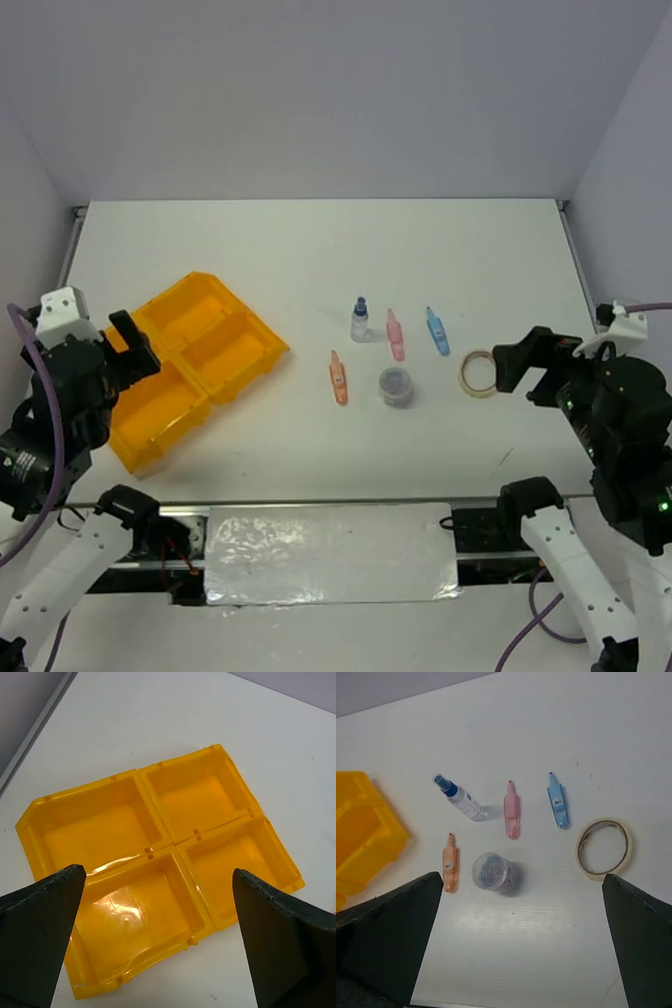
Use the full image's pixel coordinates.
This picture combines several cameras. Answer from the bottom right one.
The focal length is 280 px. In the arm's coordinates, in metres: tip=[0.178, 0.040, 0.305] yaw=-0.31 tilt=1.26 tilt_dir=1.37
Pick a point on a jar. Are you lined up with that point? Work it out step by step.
Jar: pixel (494, 872)
Going straight down, the gripper lands at: (594, 927)
Gap right in the image: about -0.143 m
Gap up in the image: about 0.083 m
Image right, in the arm's axes = (cos(yaw), sin(yaw)) = (cos(-0.31), sin(-0.31)) = (0.952, -0.305)
Image up, in the arm's axes = (-sin(yaw), cos(yaw)) = (0.305, 0.952)
Move = gap right * image right + gap up * image up = -0.143 * (0.952, -0.305) + 0.083 * (0.305, 0.952) = (-0.111, 0.123) m
New position = tip + move = (0.178, 0.040) + (-0.111, 0.123) = (0.067, 0.163) m
Distance to move = sqrt((-0.111)^2 + 0.123^2) = 0.166 m
Lined up (within 0.02 m)? 0.166 >= 0.02, so no
